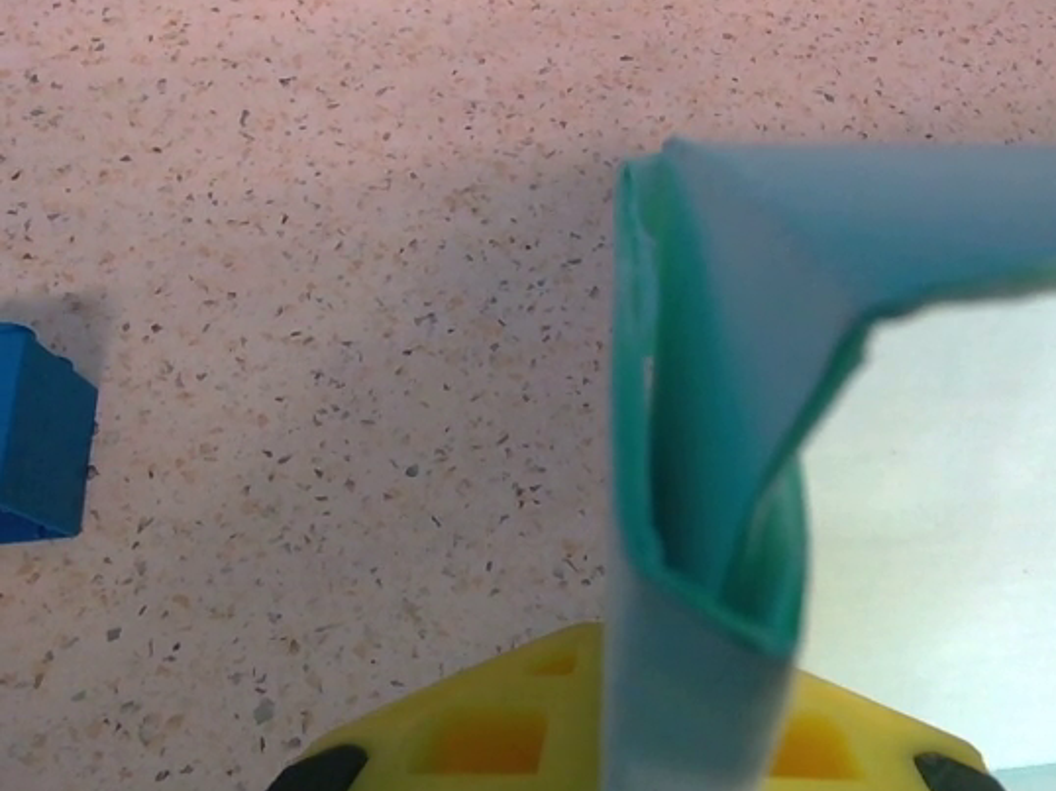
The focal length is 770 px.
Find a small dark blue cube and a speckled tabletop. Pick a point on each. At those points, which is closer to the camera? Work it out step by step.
Small dark blue cube: pixel (40, 432), depth ≈ 16.7 cm
Speckled tabletop: pixel (295, 212), depth ≈ 22.1 cm
Comparison: 16.7 < 22.1
Answer: small dark blue cube
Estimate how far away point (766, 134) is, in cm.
25.5
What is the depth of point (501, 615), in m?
0.18
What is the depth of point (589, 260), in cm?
22.7
